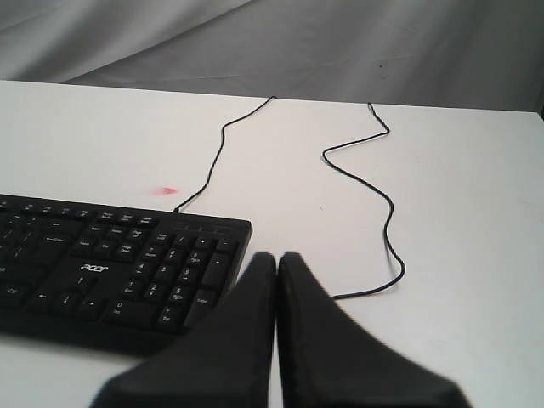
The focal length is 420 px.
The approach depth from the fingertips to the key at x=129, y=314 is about 0.152 meters.
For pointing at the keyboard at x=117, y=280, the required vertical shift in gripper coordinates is down.
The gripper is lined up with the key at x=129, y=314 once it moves 0.102 meters left and 0.118 meters down.
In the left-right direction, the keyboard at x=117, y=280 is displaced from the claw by 0.120 meters left.
